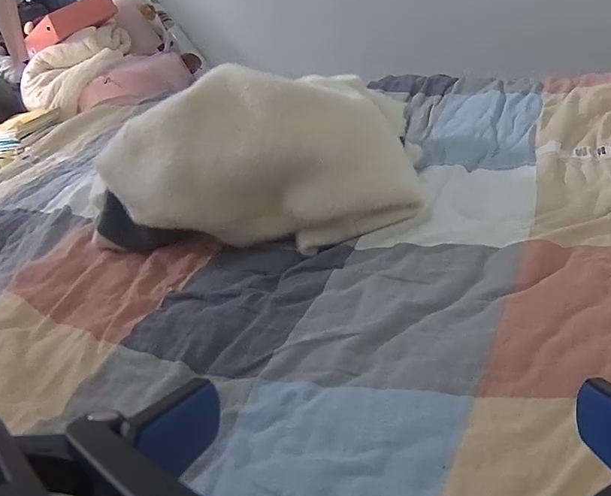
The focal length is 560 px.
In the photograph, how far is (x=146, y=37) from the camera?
2.013 metres

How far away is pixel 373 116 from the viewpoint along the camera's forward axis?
17.10 inches

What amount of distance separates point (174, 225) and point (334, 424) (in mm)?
268

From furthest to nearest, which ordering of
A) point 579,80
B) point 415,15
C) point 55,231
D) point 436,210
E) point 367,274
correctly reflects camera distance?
point 415,15 → point 579,80 → point 55,231 → point 436,210 → point 367,274

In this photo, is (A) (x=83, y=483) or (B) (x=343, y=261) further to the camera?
(B) (x=343, y=261)

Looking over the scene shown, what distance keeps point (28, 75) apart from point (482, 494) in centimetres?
208.7

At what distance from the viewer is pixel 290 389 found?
31.0 cm

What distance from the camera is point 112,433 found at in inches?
3.44

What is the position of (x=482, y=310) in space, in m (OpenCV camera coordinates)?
(0.113, 0.040, 0.341)

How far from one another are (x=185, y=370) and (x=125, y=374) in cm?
4.8

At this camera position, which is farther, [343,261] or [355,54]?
[355,54]

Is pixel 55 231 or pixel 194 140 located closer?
pixel 194 140

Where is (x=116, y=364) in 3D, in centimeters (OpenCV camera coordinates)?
(-13.8, 8.2, 38.1)

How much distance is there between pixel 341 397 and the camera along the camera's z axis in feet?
0.983

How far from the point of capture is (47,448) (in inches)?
3.31

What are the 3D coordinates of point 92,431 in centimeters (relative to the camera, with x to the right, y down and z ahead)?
(-3.7, 3.1, 8.7)

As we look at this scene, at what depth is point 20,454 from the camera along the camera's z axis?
2.98 inches

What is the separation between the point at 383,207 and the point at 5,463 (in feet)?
1.246

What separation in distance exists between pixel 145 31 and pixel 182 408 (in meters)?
2.177

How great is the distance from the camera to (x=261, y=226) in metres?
0.461

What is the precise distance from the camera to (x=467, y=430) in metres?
0.273

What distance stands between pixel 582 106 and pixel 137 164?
1.902ft

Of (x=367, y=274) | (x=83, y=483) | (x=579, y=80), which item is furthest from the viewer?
(x=579, y=80)
